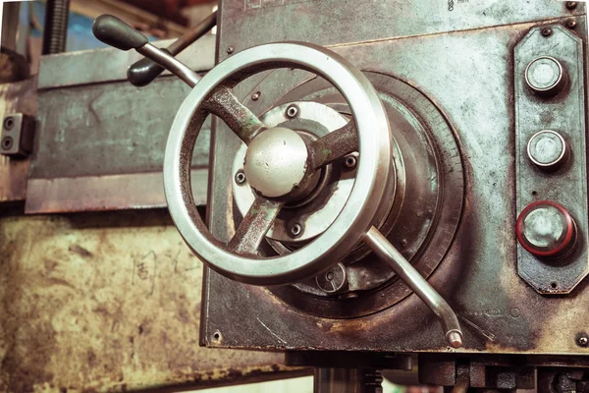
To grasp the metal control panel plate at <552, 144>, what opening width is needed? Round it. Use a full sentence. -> The metal control panel plate at <552, 144> is approximately 8cm in width.
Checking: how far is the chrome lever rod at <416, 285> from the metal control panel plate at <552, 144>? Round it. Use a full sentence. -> The segment joining the chrome lever rod at <416, 285> and the metal control panel plate at <552, 144> has a length of 22cm.
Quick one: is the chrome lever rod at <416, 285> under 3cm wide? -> Yep
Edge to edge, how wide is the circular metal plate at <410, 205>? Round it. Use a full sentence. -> The estimated width of the circular metal plate at <410, 205> is 27cm.
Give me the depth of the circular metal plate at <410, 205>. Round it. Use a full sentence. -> The range from the camera to the circular metal plate at <410, 205> is 121cm.
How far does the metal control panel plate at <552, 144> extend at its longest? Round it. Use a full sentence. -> Measured along its longest side, the metal control panel plate at <552, 144> is about 29cm.
